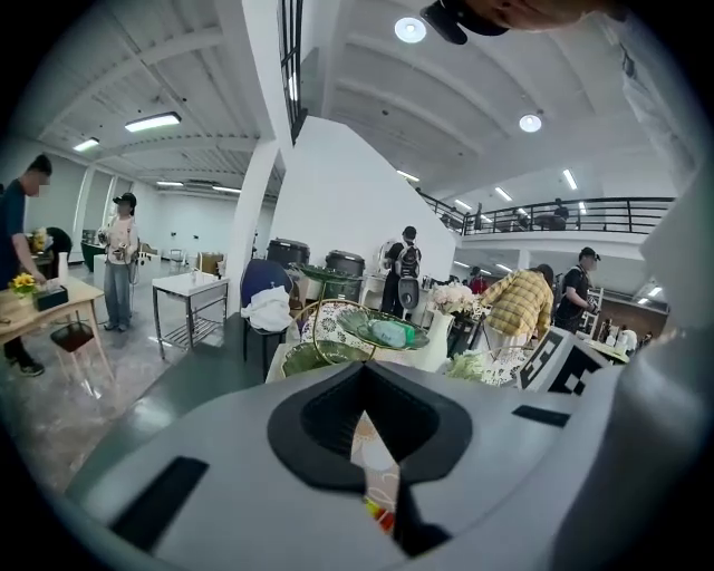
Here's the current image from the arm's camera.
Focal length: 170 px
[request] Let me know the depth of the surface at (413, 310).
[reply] Roughly 3.330 m.
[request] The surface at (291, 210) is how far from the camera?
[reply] The surface at (291, 210) sits about 2.637 m away.
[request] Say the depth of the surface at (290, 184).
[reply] Roughly 2.568 m from the viewpoint.
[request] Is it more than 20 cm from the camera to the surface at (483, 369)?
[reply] Yep.
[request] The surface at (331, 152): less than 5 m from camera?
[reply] Yep.
